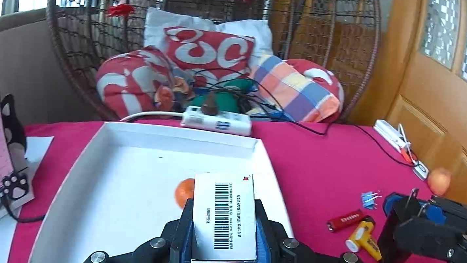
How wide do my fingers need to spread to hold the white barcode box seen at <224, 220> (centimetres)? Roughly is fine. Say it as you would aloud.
Three centimetres
